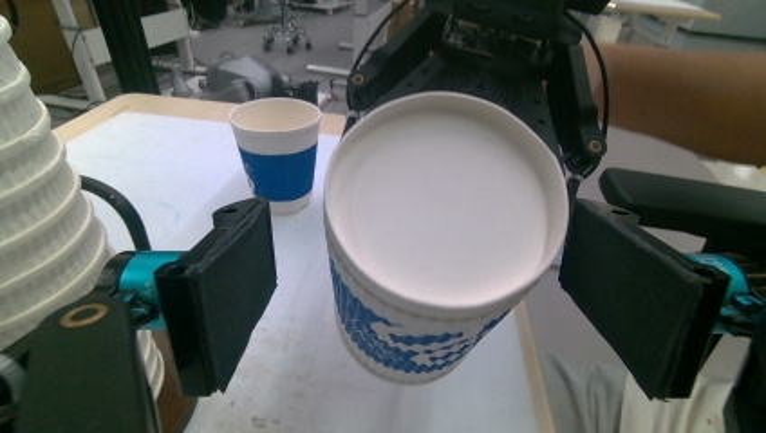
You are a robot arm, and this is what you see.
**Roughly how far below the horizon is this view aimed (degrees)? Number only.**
36

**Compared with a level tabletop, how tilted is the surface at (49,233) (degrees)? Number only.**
83

